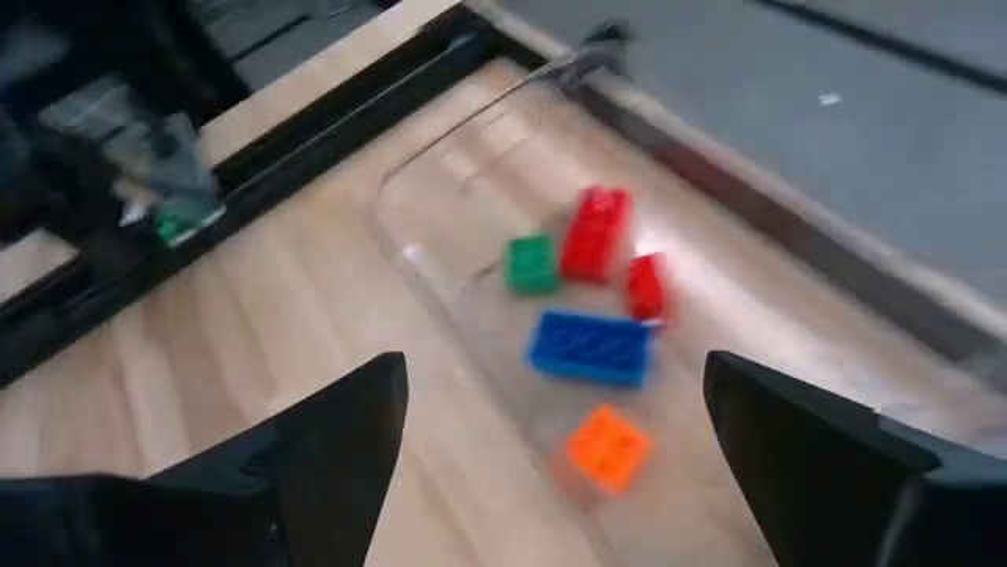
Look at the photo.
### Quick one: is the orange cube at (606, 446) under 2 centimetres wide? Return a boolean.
False

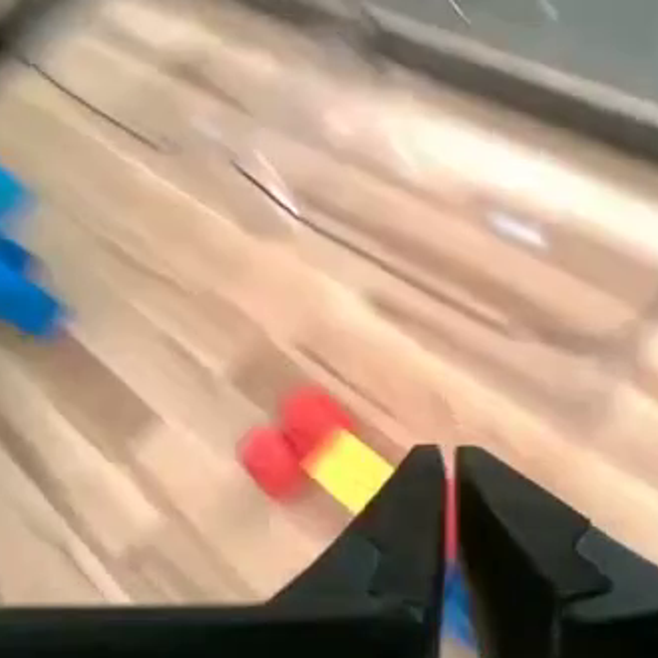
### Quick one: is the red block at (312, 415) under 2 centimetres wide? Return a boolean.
False

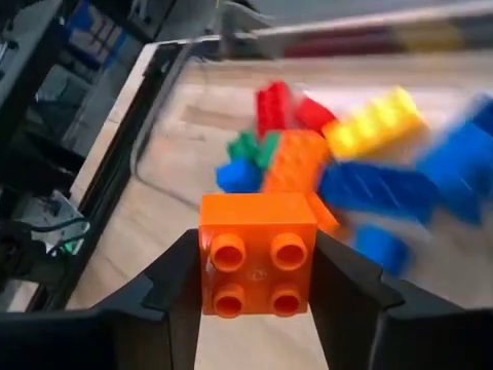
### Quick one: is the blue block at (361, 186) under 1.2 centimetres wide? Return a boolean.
False

